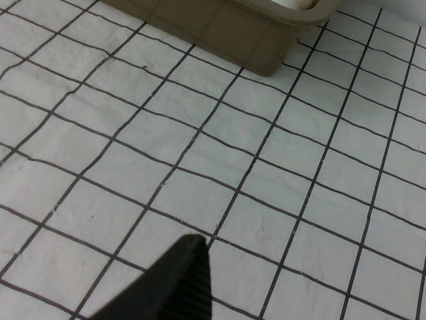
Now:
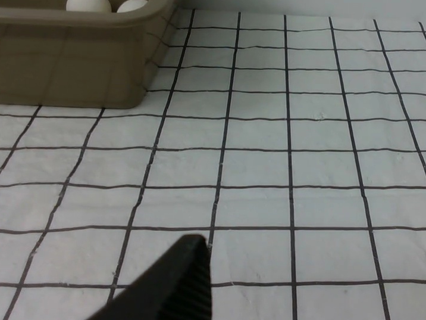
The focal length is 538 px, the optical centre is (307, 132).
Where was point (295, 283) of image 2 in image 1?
[349, 294]
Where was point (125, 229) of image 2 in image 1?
[234, 191]
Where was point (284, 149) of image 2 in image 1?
[377, 168]
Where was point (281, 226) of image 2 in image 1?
[353, 239]
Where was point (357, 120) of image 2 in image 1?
out of view
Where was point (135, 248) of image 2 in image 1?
[237, 210]
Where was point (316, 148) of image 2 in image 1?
[403, 177]
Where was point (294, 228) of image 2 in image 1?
[362, 246]
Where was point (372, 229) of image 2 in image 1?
[425, 275]
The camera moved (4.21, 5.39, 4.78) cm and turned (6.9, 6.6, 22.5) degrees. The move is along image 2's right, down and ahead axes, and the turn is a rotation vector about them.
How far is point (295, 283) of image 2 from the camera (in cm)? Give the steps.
In image 1: (349, 294)
Lens distortion: small
Corrected for the turn = (349, 294) rotated by (-6.9, -6.6, -22.5) degrees = (363, 346)
Parallax in x = 363 - 295 = 68 px
Pixels from centre = 363 - 307 = 56 px
Depth = (focal length * move right - pixels from centre * move ahead) / parallax = (538 * 4.21 - 56 * 4.78) / 68 = (2264.98 - 267.68) / 68 = 1997.3 / 68 = 29.4 cm
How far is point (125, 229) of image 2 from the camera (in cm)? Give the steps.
In image 1: (234, 191)
Lens distortion: small
Corrected for the turn = (234, 191) rotated by (-6.9, -6.6, -22.5) degrees = (211, 295)
Parallax in x = 211 - 125 = 86 px
Pixels from centre = 211 - 307 = -96 px
Depth = (focal length * move right - pixels from centre * move ahead) / parallax = (538 * 4.21 - (-96) * 4.78) / 86 = (2264.98 - (-458.88)) / 86 = 2723.86 / 86 = 31.7 cm
